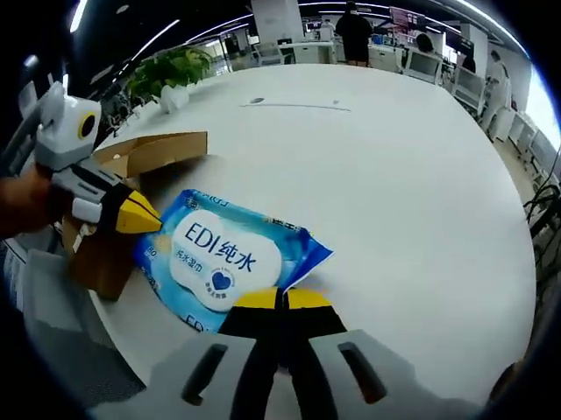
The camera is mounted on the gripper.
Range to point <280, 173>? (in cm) ~24.4cm
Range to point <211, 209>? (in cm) ~17.1cm
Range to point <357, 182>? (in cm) ~21.4cm
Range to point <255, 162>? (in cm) ~27.0cm
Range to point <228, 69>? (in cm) ~410.9cm
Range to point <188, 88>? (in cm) ~92.6cm
